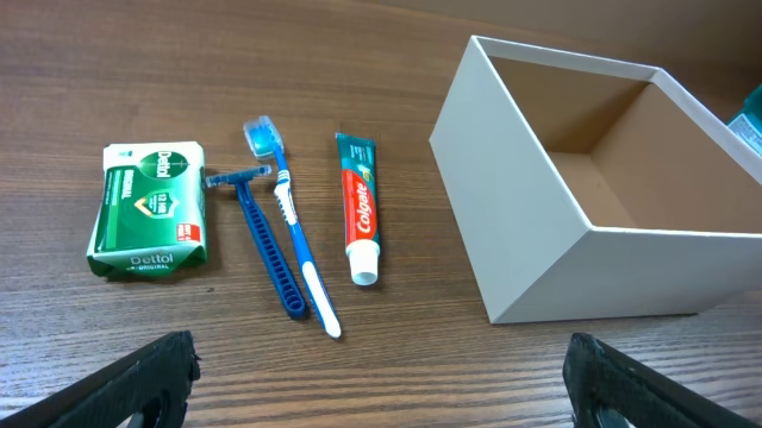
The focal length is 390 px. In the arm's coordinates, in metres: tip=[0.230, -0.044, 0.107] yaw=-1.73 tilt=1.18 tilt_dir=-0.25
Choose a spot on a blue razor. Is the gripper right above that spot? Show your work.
Blue razor: at (236, 178)
Going straight down, the gripper lands: below the image
Error right in the image: about -0.078 m
Error up in the image: about 0.155 m
Image right, in the arm's axes = (cos(yaw), sin(yaw)) = (cos(-1.73), sin(-1.73)) = (-0.159, -0.987)
Image up, in the arm's axes = (-sin(yaw), cos(yaw)) = (0.987, -0.159)
Move = error right * image right + error up * image up = -0.078 * (-0.159, -0.987) + 0.155 * (0.987, -0.159) = (0.165, 0.052) m
Goal = tip + move = (0.230, -0.044) + (0.165, 0.052) = (0.395, 0.008) m
Distance to move = sqrt(0.165^2 + 0.052^2) = 0.173 m
Lined up (within 0.02 m)? 0.173 >= 0.02, so no
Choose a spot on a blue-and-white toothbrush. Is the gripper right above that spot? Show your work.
Blue-and-white toothbrush: at (263, 137)
Going straight down, the gripper lands: below the image
Error right in the image: about -0.070 m
Error up in the image: about 0.208 m
Image right, in the arm's axes = (cos(yaw), sin(yaw)) = (cos(-1.73), sin(-1.73)) = (-0.159, -0.987)
Image up, in the arm's axes = (-sin(yaw), cos(yaw)) = (0.987, -0.159)
Move = error right * image right + error up * image up = -0.070 * (-0.159, -0.987) + 0.208 * (0.987, -0.159) = (0.216, 0.036) m
Goal = tip + move = (0.230, -0.044) + (0.216, 0.036) = (0.446, -0.008) m
Distance to move = sqrt(0.216^2 + 0.036^2) = 0.219 m
Lined up (within 0.02 m)? 0.219 >= 0.02, so no
